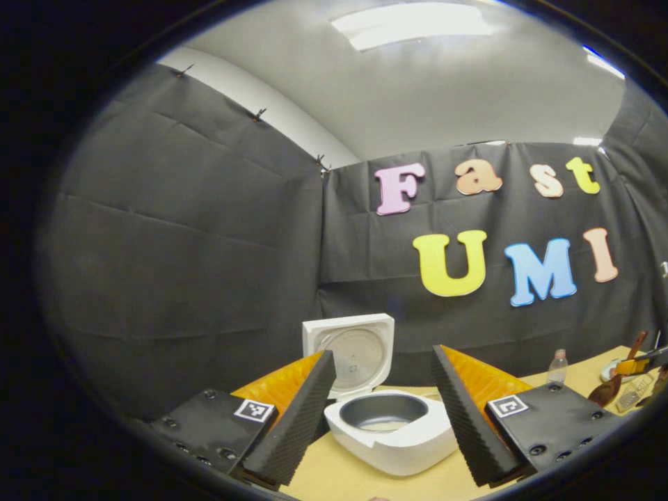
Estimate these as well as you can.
### Please tell me the depth of the surface at (x=410, y=228) as seen from the camera. Give it in cm.
Close to 106.4 cm.

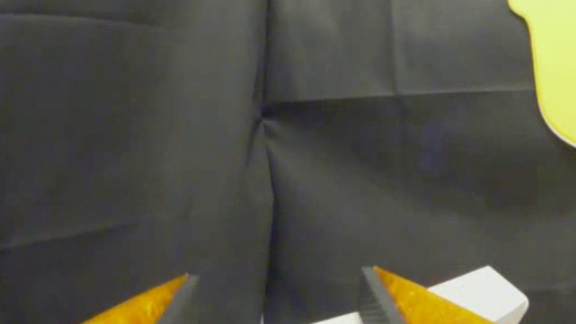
### Please tell me the depth of the surface at (x=414, y=226) as seen from the camera. Give it in cm.
Close to 61.3 cm.

